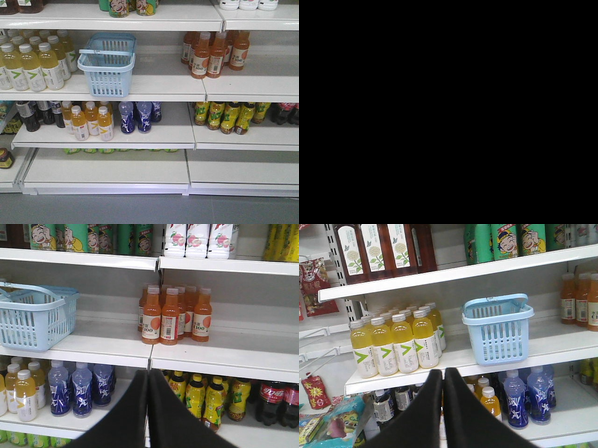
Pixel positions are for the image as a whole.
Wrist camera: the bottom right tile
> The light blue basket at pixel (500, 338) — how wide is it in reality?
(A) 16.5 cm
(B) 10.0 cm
(A) 16.5 cm
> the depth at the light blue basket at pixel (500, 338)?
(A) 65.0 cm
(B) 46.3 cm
(A) 65.0 cm
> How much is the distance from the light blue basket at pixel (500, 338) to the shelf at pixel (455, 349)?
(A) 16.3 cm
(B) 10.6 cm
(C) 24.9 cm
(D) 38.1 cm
(C) 24.9 cm
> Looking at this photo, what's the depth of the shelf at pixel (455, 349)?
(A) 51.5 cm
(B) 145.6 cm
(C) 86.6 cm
(C) 86.6 cm
